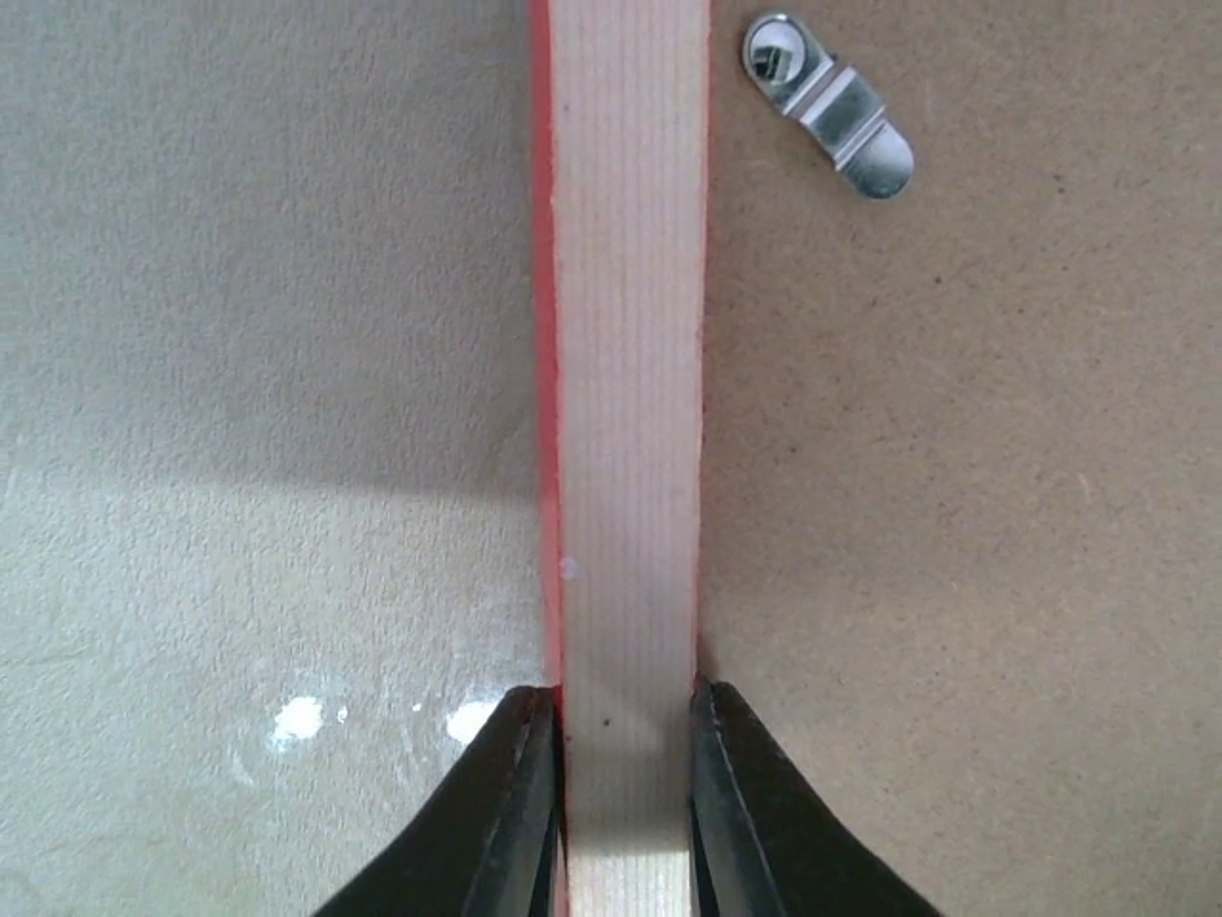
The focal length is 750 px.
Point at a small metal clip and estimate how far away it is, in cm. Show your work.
Position in the image: (833, 104)
Edge pixels: (806, 127), (858, 77)
Apparent size = sqrt((858 - 806)^2 + (127 - 77)^2) = 72 px
Actual size ≈ 1.1 cm
Distance = focal length * actual size / apparent size = 750 * 1.1 / 72 = 11.5 cm
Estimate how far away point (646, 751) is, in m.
0.086
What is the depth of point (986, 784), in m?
0.156
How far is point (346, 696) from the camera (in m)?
0.133
